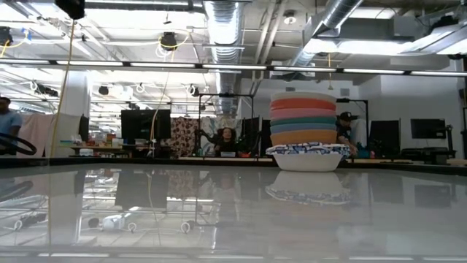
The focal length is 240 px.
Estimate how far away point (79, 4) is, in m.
0.451
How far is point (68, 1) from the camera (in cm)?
41.9
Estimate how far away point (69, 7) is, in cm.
42.4
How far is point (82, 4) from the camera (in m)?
0.452
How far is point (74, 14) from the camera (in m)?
0.438
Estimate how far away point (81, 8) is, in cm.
45.0
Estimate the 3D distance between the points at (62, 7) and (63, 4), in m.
0.007
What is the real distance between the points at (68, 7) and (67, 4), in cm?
0.7
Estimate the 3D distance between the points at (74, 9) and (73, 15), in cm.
1.4
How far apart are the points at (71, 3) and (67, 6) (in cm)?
0.8
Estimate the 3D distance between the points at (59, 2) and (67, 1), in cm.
1.3
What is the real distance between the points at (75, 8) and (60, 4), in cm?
2.1
